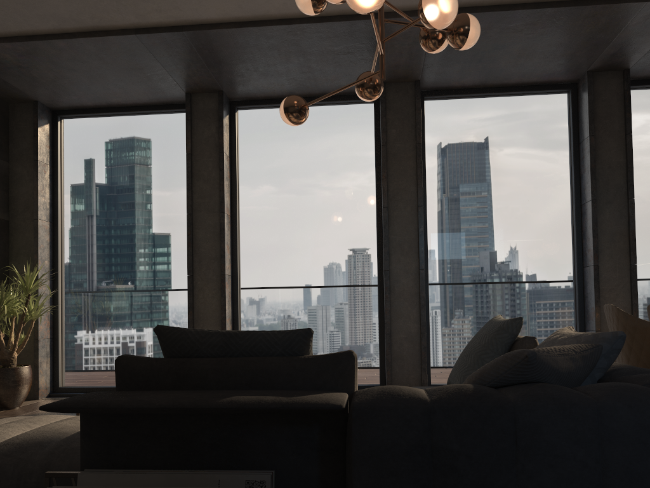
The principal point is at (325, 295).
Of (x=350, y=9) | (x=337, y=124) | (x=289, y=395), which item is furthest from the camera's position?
(x=337, y=124)

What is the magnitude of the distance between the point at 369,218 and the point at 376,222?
8 cm

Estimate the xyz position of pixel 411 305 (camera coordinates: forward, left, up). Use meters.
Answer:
(5.30, -0.81, -0.10)

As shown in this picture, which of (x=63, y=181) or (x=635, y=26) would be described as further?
(x=63, y=181)

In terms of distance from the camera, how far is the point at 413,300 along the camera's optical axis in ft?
17.4

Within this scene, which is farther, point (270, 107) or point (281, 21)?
point (270, 107)

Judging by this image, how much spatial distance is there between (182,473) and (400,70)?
14.7 ft

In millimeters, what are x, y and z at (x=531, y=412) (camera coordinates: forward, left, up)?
(1438, -530, -301)

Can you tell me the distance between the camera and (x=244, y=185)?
18.9 ft

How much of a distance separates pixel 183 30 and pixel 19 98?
7.67 ft

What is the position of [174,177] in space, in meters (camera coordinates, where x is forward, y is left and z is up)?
(5.82, 1.56, 1.22)

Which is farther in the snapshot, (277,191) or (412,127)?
(277,191)

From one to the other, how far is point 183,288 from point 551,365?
4664 mm

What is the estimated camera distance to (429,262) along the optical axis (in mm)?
5567

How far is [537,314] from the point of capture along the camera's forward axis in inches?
215

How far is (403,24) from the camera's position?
10.0ft

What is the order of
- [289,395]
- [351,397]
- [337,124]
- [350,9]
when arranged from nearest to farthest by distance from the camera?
1. [289,395]
2. [351,397]
3. [350,9]
4. [337,124]

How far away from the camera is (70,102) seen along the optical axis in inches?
226

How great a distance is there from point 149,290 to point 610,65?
491 centimetres

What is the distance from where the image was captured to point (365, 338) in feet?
18.4

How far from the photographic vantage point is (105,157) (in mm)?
5896

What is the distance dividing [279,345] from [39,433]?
1042 mm

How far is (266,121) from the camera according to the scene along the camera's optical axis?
5.76 meters
